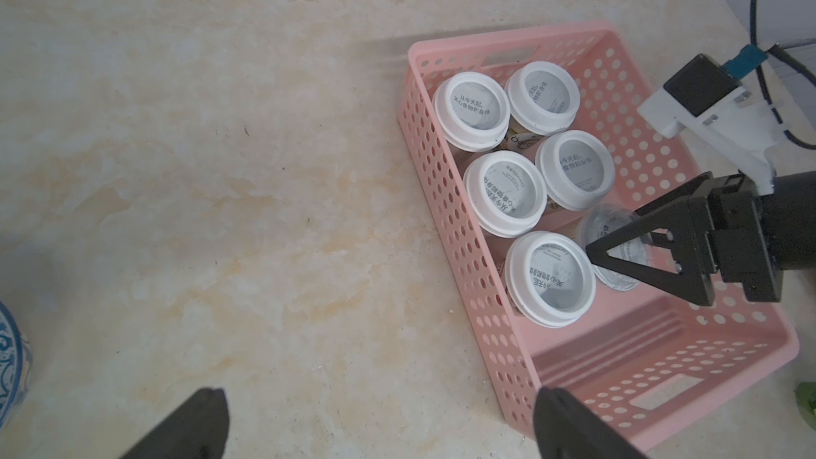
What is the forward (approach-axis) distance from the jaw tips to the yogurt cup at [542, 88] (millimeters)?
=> Roughly 268 millimeters.
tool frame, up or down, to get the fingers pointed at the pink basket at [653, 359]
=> Down.
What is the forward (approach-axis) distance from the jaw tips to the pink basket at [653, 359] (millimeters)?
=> Roughly 159 millimeters.
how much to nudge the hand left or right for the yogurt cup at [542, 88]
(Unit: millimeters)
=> 166 millimeters to the right.
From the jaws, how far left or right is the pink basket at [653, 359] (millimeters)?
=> 274 millimeters to the right.
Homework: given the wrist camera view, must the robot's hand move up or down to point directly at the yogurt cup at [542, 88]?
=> Up.
